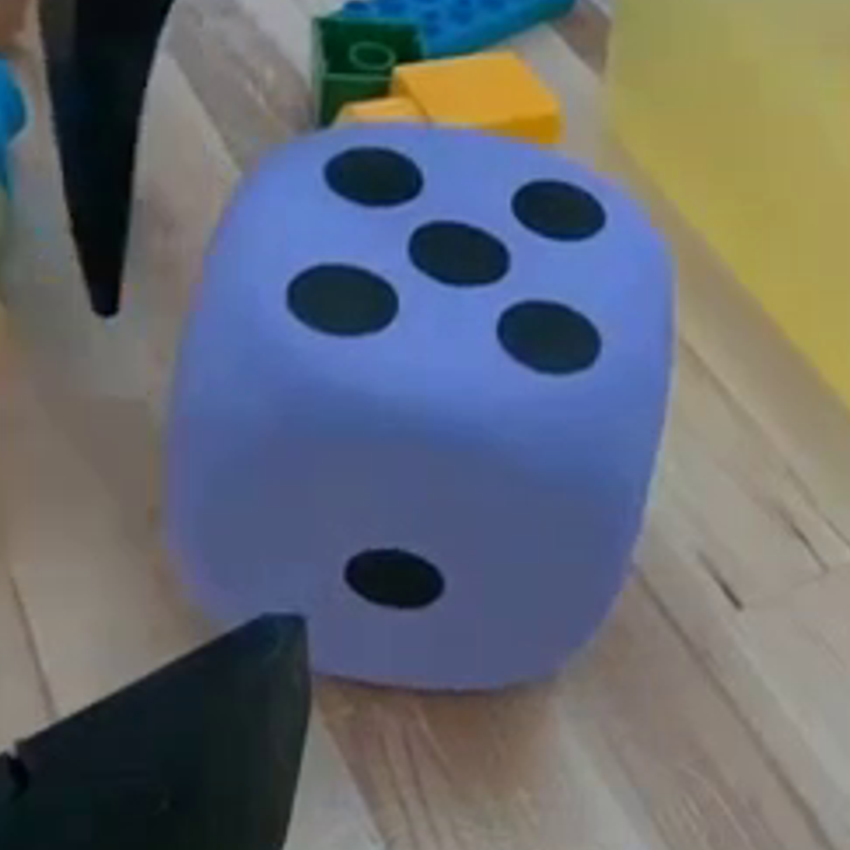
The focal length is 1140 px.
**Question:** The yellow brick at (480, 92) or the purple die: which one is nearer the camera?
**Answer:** purple die

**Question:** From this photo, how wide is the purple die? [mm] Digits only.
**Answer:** 75

